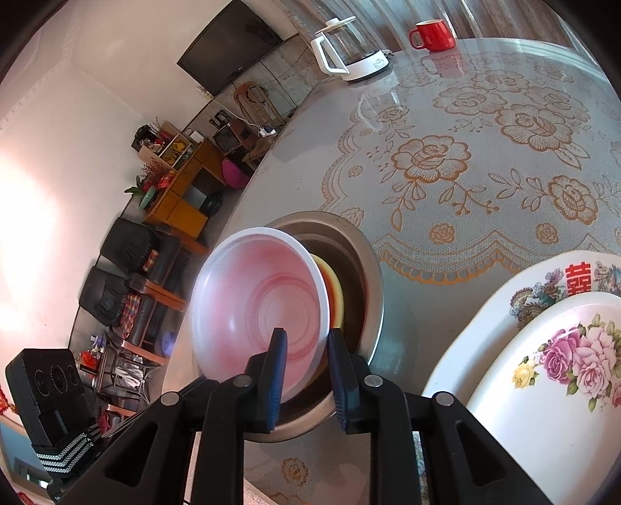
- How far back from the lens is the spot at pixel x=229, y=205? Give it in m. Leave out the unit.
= 2.63
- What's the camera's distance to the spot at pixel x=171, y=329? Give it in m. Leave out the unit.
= 2.16
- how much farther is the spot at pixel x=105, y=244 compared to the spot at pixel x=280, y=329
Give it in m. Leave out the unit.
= 1.86
